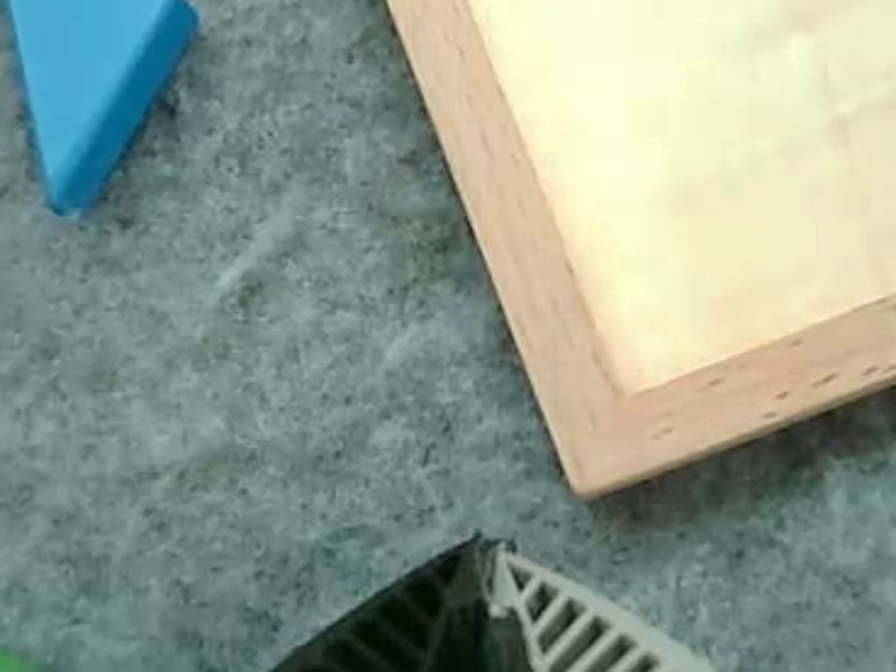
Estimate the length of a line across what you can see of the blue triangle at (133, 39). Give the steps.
Actual span ≈ 2.4 cm
Edges: (21, 63), (195, 26)
Span in the image = √((195 - 21)² + (63 - 26)²) = 178 px
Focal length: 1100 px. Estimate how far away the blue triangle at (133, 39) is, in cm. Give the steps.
Depth = focal length × actual span / span in the image = 1100 × 2.4 / 178 = 14.8 cm
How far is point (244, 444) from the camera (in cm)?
14.7
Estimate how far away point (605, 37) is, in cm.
14.6
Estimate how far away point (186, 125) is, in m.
0.155
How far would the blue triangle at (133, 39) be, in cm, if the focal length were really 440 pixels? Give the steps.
Depth = focal length × actual span / span in the image = 440 × 2.4 / 178 = 5.9 cm
